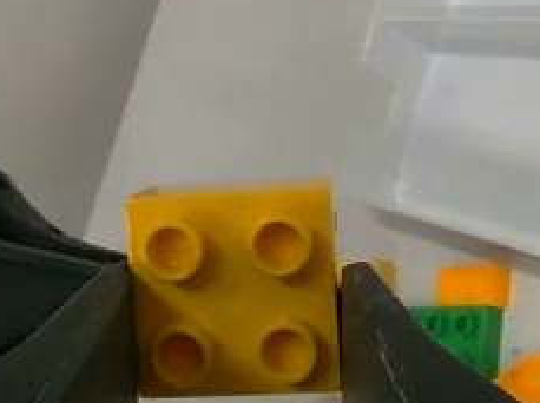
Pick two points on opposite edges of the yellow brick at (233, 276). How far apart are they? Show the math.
Actual size ≈ 3.0 cm
Endpoints: (229, 189), (239, 391)
Size in the image = √((239 − 229)² + (391 − 189)²) = 202 px
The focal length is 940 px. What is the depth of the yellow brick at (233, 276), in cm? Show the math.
Depth = focal length × actual size ÷ size in the image = 940 × 3.0 ÷ 202 = 14.0 cm
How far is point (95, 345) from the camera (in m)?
0.109
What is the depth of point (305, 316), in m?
0.138
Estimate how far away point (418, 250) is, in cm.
40.2
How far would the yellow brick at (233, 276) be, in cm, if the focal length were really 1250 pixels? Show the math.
Depth = focal length × actual size ÷ size in the image = 1250 × 3.0 ÷ 202 = 18.6 cm
